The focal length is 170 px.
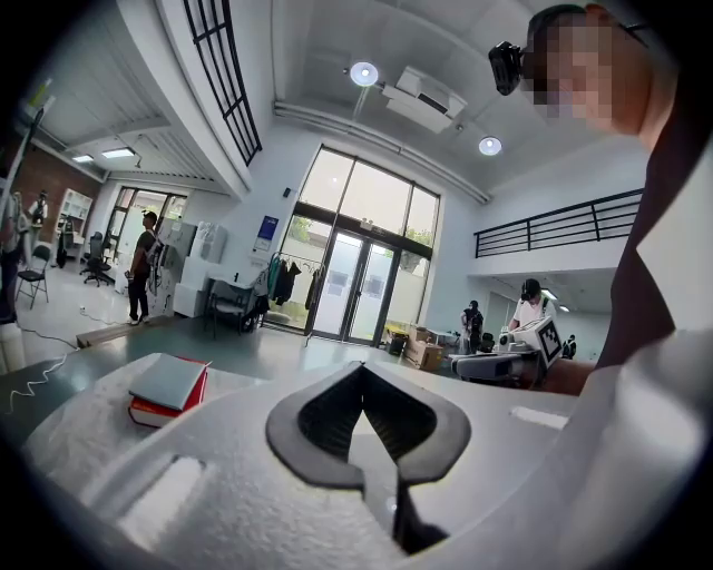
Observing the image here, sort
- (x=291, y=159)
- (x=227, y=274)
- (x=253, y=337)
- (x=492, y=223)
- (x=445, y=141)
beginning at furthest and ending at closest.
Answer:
(x=492, y=223)
(x=445, y=141)
(x=291, y=159)
(x=227, y=274)
(x=253, y=337)

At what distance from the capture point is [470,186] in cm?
392.6

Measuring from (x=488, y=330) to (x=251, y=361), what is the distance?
5.797 m

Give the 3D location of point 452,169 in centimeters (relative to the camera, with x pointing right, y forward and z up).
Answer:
(256.6, 376.4, 310.3)

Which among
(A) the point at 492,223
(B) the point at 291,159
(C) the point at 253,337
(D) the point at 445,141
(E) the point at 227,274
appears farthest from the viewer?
(A) the point at 492,223

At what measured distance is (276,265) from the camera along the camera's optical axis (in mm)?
2791

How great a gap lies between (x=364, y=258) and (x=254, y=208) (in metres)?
2.571

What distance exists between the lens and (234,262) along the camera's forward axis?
9.096 feet

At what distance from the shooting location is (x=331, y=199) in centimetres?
357.5

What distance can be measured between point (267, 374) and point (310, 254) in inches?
96.00

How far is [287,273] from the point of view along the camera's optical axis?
287.5 centimetres

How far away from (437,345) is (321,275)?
287.9 cm

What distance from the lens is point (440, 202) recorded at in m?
4.308

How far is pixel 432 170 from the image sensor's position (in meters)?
3.769

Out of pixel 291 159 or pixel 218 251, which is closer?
pixel 218 251

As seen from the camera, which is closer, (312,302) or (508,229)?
(312,302)

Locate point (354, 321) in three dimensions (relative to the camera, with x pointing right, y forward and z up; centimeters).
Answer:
(-10.0, 373.1, -87.5)

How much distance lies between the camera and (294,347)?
8.579ft

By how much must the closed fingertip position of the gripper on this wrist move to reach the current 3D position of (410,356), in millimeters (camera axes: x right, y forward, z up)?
(1107, 3299, -1570)

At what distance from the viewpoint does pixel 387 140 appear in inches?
129.44

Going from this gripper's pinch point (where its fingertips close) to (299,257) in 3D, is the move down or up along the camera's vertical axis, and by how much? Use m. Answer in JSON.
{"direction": "up", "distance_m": 0.552}

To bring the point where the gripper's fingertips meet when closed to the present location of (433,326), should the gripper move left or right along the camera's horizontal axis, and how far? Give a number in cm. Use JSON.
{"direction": "right", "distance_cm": 182.1}

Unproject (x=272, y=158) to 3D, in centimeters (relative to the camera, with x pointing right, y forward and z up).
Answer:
(-189.8, 294.9, 271.5)

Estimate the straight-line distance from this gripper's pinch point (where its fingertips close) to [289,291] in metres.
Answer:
3.090

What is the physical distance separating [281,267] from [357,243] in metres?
1.764

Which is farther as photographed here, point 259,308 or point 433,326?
point 433,326

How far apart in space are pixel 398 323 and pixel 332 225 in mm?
2758
